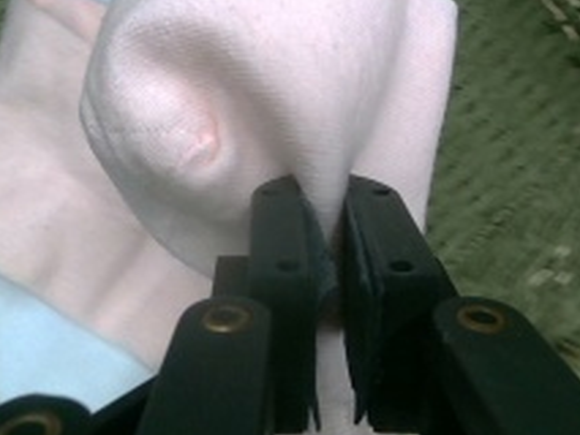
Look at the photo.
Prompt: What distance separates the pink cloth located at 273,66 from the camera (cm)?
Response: I'd estimate 8.7 centimetres.

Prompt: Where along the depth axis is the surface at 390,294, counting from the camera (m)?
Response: Around 0.075 metres.

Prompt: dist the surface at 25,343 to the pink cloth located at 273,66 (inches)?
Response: Around 5.6 inches.

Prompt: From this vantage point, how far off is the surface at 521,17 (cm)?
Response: Estimated at 27.2 centimetres.

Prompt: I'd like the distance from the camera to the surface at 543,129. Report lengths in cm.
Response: I'd estimate 27.1 centimetres.

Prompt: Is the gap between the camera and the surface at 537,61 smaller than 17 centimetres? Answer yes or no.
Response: No

